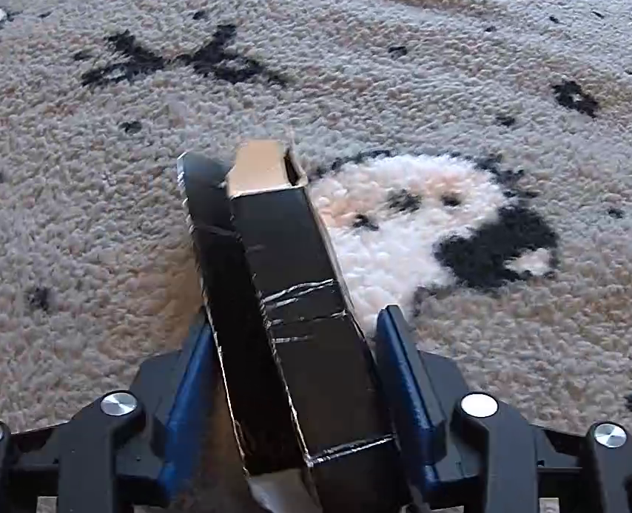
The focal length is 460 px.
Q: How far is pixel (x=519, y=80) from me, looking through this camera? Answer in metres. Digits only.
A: 0.205
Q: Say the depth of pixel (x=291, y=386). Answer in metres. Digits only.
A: 0.090
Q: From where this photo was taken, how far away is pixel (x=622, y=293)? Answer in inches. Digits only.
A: 5.6
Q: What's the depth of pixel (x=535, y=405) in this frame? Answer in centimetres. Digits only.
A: 12.1
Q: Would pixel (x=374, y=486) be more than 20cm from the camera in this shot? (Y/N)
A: N
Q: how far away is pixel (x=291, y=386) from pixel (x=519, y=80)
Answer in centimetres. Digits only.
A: 19.6
